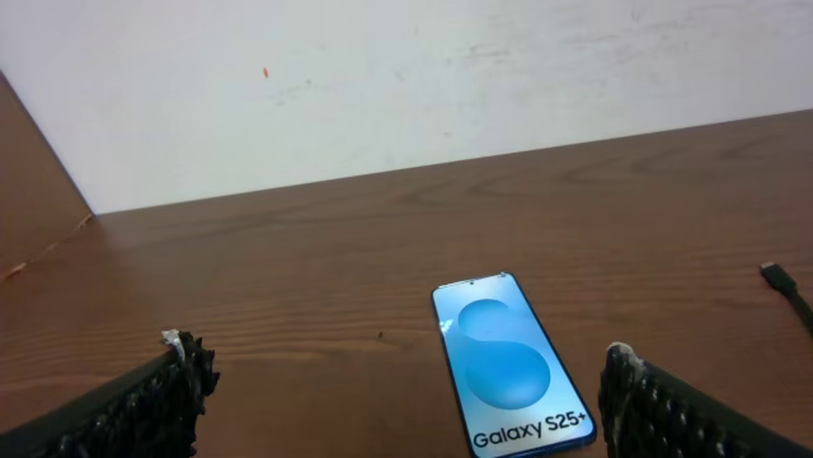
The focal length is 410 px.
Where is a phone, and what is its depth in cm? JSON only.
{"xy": [526, 415], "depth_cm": 25.2}
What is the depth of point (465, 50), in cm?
53.7
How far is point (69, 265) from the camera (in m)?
0.540
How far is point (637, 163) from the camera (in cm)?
51.9
